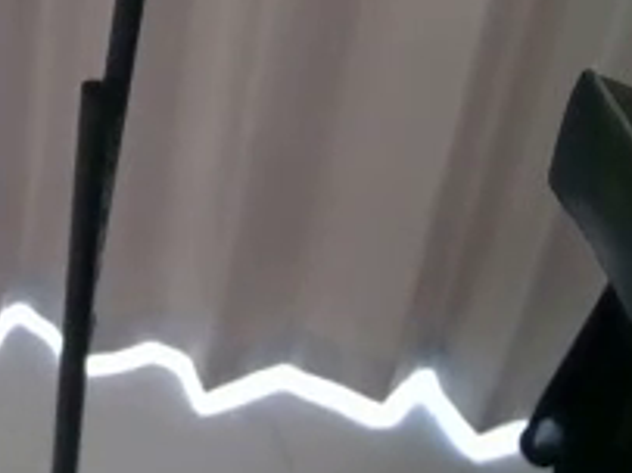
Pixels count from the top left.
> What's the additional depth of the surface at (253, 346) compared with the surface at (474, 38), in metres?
0.30 meters
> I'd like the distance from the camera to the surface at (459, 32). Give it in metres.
1.29 meters
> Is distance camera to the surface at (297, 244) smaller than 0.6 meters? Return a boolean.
False
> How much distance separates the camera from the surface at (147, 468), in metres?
1.41 meters
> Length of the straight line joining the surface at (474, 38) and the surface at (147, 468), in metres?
0.71 meters
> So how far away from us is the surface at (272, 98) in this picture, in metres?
1.33 meters
